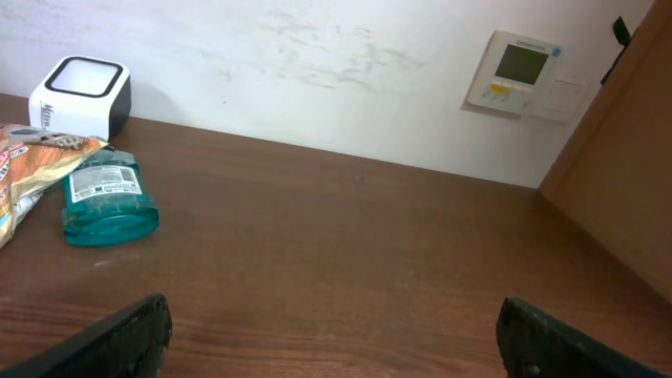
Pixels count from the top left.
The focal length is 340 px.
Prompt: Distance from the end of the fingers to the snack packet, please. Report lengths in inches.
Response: 13.9 inches.

